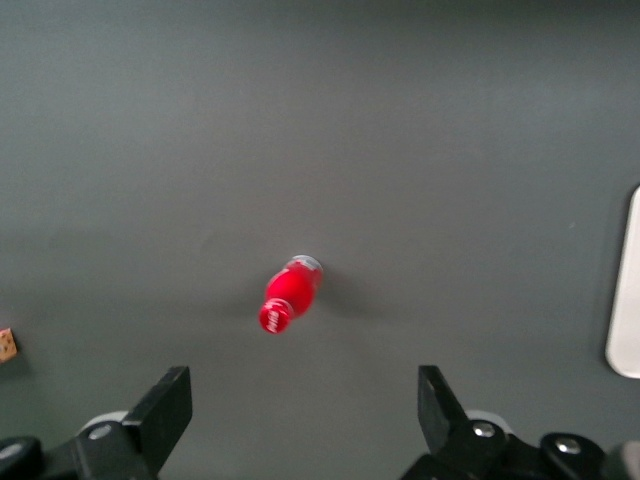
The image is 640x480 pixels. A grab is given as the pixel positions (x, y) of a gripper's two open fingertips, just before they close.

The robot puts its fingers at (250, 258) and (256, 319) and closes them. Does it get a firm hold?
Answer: No

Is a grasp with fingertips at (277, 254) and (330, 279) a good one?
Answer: No

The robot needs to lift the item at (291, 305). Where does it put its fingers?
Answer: [[259, 289], [310, 315]]

